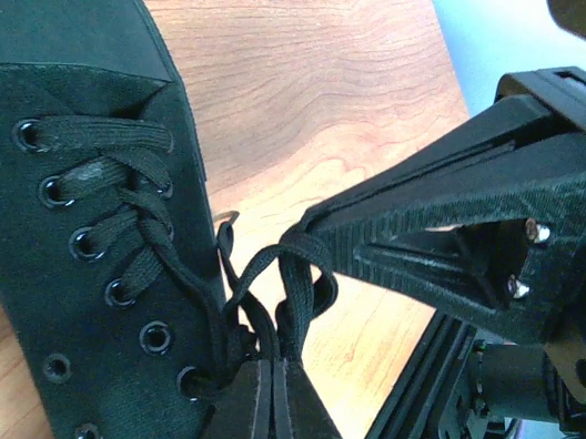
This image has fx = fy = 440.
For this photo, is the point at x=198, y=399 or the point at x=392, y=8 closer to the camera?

The point at x=198, y=399.

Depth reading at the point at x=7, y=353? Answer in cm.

About 13.5cm.

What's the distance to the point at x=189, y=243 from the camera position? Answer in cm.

About 15.3cm.

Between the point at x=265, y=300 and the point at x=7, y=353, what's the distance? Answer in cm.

About 12.2cm.

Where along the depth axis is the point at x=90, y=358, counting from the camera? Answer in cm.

About 11.4cm.

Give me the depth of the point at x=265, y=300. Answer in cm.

About 22.8cm.

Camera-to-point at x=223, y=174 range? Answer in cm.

About 22.2cm.

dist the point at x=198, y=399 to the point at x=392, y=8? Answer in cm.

About 41.3cm.

